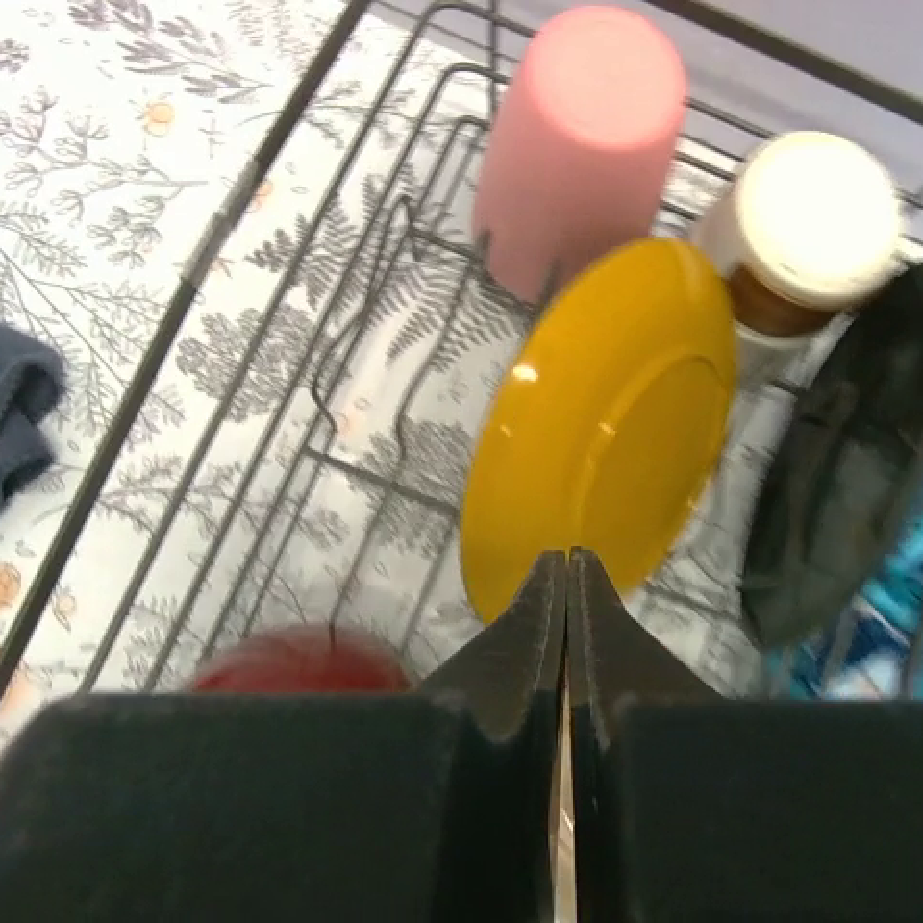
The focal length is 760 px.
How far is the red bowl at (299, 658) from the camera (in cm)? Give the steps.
Real size ≈ 6.6 cm
Edge pixels: (212, 659), (395, 659)
Size in pixels = 395 - 212 = 183 px
Distance = focal length * real size / size in pixels = 760 * 6.6 / 183 = 27.4 cm
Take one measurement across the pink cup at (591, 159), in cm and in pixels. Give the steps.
Real size ≈ 6.1 cm
Edge pixels: (493, 132), (663, 179)
Size in pixels = sqrt((663 - 493)^2 + (179 - 132)^2) = 176 px
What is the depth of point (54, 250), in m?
0.338
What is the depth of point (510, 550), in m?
0.220
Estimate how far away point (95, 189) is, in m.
0.345
